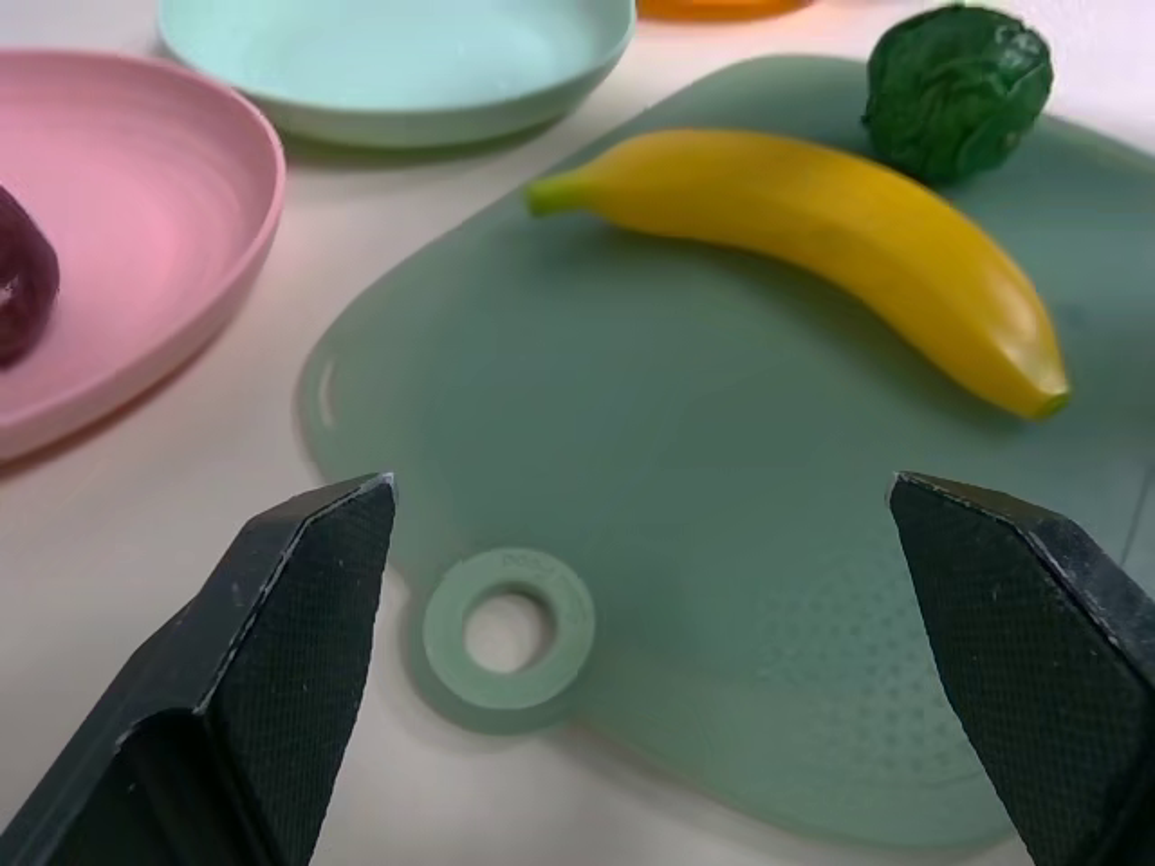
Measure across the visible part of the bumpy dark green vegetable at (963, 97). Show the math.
Real size ≈ 5.9 cm
Endpoints: (872, 51), (1028, 130)
Size in the image = sqrt((1028 - 872)^2 + (130 - 51)^2) = 175 px
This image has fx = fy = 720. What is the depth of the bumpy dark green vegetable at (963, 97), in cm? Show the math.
Distance from the camera = focal length * real size / size in the image = 720 * 5.9 / 175 = 24.3 cm
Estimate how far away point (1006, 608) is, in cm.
7.3
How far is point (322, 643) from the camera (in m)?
0.076
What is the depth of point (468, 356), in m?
0.197
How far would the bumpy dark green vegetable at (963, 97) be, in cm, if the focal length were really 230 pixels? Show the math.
Distance from the camera = focal length * real size / size in the image = 230 * 5.9 / 175 = 7.8 cm
